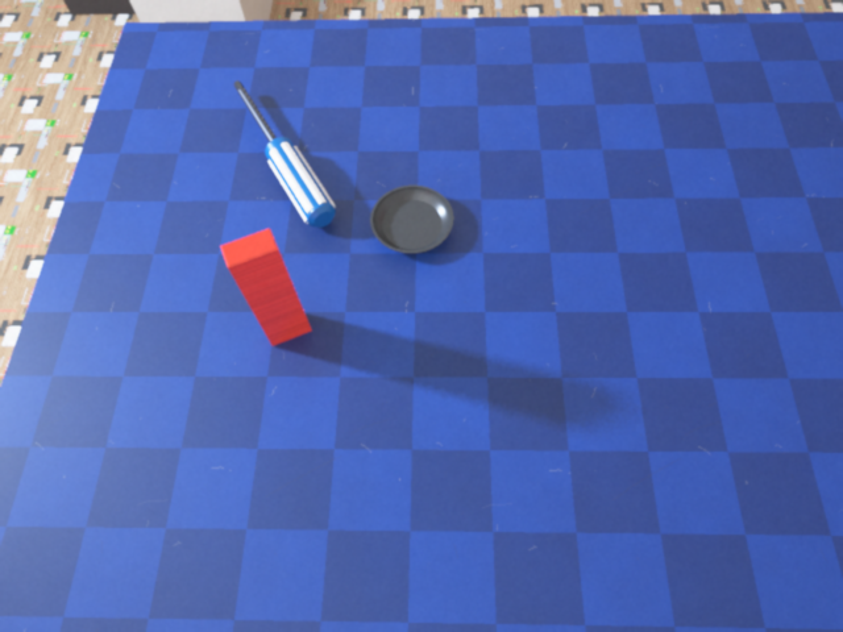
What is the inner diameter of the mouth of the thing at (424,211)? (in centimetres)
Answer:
~5.2 cm
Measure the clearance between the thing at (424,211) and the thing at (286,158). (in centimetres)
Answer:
~2.4 cm
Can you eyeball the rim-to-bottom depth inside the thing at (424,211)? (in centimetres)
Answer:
~0.7 cm
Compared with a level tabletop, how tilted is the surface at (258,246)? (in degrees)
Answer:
~1 degree
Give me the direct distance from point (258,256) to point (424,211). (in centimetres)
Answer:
~15.1 cm
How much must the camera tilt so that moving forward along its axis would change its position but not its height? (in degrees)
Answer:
~62 degrees
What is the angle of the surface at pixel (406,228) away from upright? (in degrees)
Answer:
~90 degrees
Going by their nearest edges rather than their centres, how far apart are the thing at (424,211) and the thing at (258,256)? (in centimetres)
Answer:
~6.6 cm
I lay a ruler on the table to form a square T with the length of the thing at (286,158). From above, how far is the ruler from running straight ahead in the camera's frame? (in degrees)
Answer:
~60 degrees
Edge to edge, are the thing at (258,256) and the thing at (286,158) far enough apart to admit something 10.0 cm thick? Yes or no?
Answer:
no
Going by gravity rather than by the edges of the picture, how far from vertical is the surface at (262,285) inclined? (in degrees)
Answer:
~0 degrees
